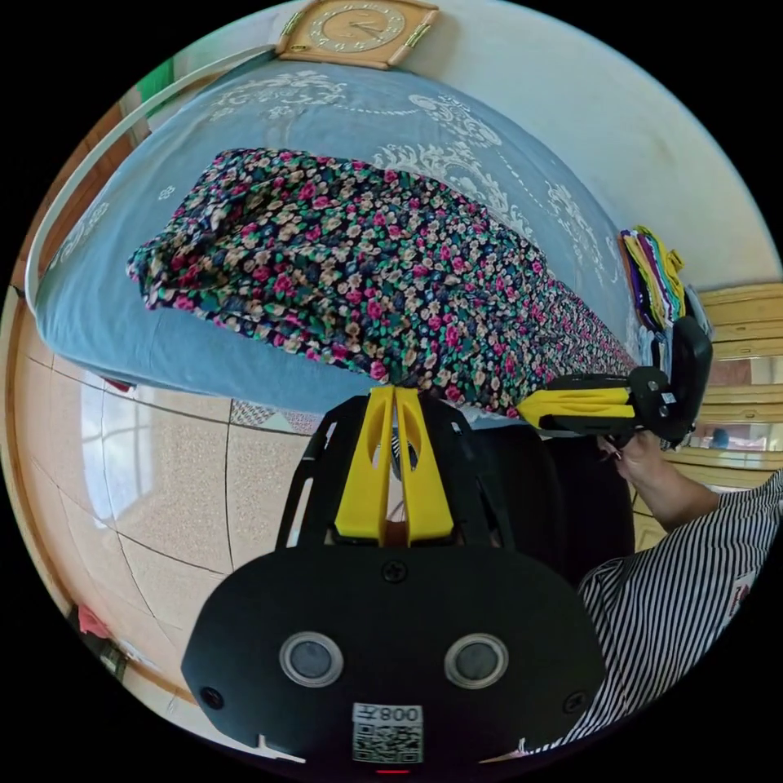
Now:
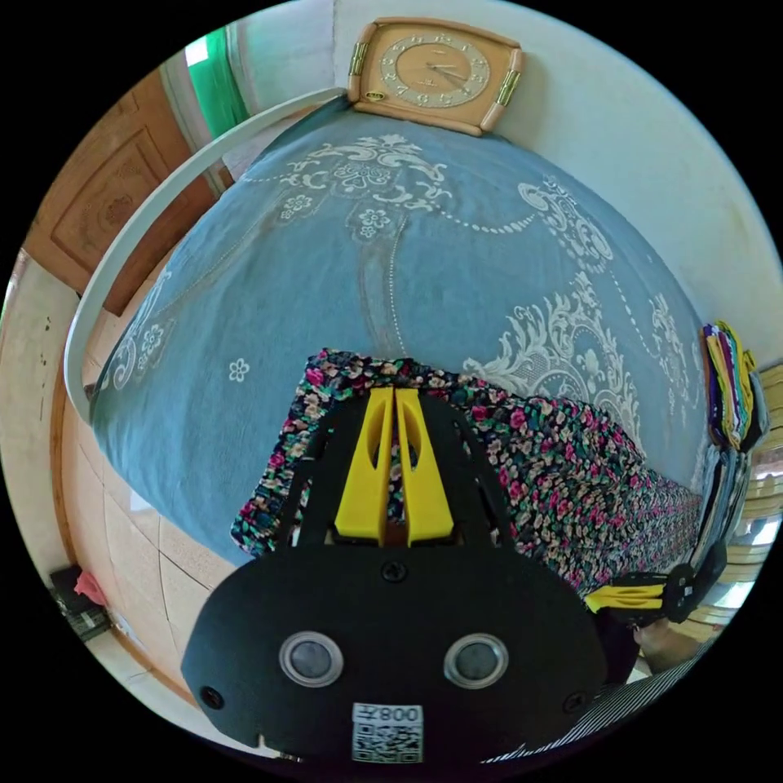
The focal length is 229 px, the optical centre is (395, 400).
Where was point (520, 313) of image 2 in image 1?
[393, 147]
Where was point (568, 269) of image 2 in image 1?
[446, 137]
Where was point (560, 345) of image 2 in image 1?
[432, 167]
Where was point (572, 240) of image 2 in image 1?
[455, 126]
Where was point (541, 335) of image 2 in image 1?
[412, 159]
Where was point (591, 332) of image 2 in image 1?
[467, 170]
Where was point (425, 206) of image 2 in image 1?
[321, 102]
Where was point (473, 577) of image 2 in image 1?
on the gripper
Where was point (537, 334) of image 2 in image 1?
[408, 158]
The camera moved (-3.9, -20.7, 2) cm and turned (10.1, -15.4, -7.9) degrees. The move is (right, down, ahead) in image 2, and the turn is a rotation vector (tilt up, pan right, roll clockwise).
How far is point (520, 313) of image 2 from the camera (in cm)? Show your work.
Same point in image 1: (393, 147)
Lens distortion: too large to triangulate
Estimated depth ≈ 22.4 cm
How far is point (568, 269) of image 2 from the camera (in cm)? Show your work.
Same point in image 1: (446, 137)
Lens distortion: too large to triangulate
Estimated depth ≈ 24.9 cm
